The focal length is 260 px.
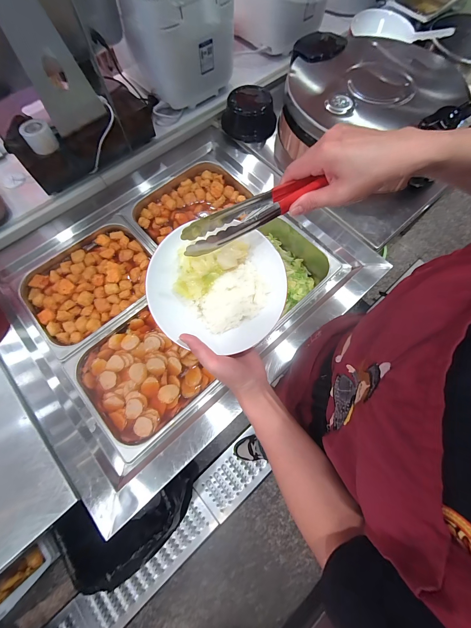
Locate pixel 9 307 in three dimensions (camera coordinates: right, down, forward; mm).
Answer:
(-535, -17, 614)

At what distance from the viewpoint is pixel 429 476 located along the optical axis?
0.134 metres

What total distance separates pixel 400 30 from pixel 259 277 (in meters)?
1.021

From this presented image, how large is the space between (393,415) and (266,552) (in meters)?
1.257

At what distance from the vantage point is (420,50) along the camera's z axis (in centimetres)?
76.4

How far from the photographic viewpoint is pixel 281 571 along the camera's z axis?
101.8 cm

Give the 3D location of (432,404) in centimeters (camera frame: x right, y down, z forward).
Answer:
(11.0, 5.1, 14.5)

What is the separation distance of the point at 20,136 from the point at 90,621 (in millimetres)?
1620

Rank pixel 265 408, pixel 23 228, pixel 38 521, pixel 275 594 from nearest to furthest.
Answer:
pixel 265 408, pixel 38 521, pixel 23 228, pixel 275 594

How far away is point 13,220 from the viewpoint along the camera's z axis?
25.31 inches

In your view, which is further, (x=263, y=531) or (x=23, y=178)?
(x=263, y=531)

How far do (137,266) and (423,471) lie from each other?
0.667 metres

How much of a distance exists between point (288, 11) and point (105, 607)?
88.32 inches

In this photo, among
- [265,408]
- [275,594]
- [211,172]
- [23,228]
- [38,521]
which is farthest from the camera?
[275,594]

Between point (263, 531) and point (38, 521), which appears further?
point (263, 531)

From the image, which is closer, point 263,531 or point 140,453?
point 140,453

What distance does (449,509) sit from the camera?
0.415ft

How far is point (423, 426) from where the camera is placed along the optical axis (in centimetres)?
14.5

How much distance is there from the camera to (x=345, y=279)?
2.064ft

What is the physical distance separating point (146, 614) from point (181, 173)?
5.220 ft

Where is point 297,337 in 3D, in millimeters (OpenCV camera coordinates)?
(139, 53, 583)

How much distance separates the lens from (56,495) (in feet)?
1.516

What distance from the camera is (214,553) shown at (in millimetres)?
1052
